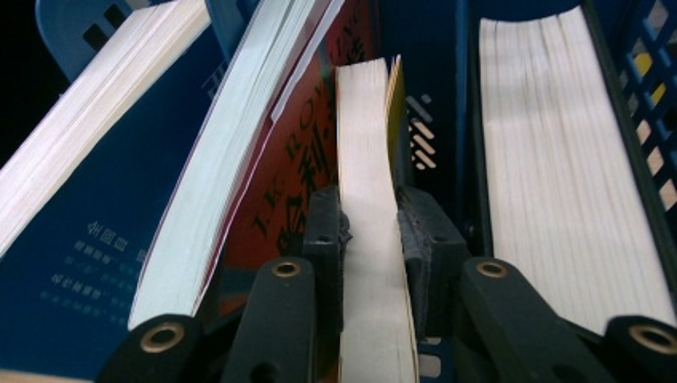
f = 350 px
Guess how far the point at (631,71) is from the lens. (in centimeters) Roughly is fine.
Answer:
17
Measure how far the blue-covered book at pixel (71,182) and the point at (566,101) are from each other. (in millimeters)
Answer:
167
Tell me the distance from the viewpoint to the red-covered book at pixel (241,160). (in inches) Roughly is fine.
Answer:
4
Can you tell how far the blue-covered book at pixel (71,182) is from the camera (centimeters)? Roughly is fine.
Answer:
11
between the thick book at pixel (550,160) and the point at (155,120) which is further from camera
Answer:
point at (155,120)
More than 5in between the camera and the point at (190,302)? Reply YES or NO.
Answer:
NO
